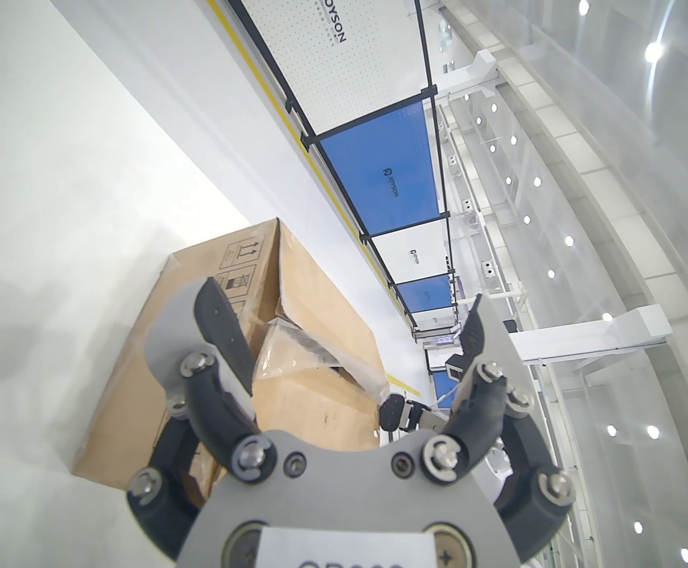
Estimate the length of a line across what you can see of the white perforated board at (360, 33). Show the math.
Actual span ≈ 88.8 cm
Edge pixels: (279, 67), (411, 13)
Apparent span = √((411 − 279)² + (67 − 13)²) = 143 px
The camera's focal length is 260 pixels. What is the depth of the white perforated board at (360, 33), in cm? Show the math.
Depth = focal length × actual span / apparent span = 260 × 88.8 / 143 = 161.5 cm
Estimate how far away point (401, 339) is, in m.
4.039
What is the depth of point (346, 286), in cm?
243.2
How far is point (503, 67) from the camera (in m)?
4.888
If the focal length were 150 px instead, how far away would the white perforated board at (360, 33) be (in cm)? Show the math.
Depth = focal length × actual span / apparent span = 150 × 88.8 / 143 = 93.1 cm
